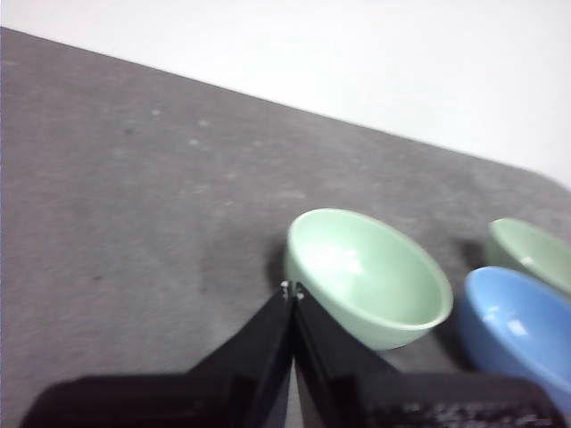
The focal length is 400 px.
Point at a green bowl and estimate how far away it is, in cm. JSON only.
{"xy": [379, 284], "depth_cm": 37.1}
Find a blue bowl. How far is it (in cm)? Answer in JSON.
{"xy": [514, 321], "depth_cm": 39.9}
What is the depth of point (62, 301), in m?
0.256
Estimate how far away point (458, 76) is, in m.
0.836
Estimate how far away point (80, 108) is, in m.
0.481
